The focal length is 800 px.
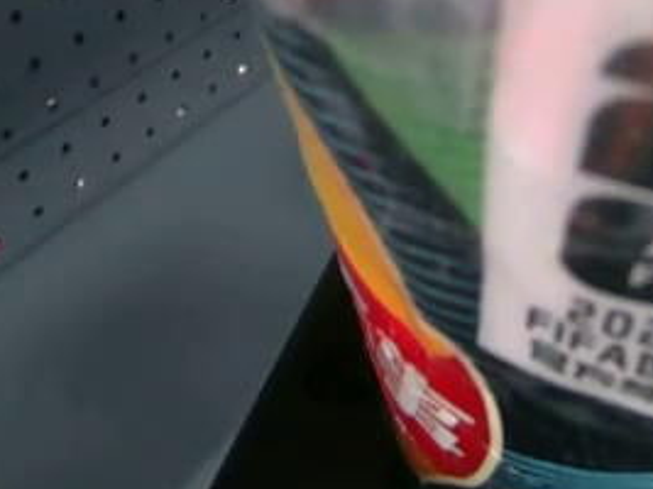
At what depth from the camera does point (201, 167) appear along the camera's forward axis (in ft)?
1.597

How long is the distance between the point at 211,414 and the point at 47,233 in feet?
0.449

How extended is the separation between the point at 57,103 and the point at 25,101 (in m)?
0.018

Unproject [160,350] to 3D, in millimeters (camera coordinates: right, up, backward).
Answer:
(-72, -47, -396)

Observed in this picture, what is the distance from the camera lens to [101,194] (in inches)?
18.16

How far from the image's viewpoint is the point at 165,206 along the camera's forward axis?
1.524ft

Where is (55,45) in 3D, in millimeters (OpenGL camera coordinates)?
(-119, 92, -399)

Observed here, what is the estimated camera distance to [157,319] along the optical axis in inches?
16.16

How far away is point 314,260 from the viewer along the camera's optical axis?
17.18 inches

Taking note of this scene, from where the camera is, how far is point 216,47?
49.5cm

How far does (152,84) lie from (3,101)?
9.2 centimetres

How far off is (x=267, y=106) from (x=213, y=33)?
0.061 meters

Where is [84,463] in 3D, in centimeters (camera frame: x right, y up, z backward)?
(-9.3, -8.7, -35.8)

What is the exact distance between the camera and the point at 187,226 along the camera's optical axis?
0.454 metres

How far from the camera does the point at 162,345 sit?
398 mm

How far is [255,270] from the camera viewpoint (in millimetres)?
432
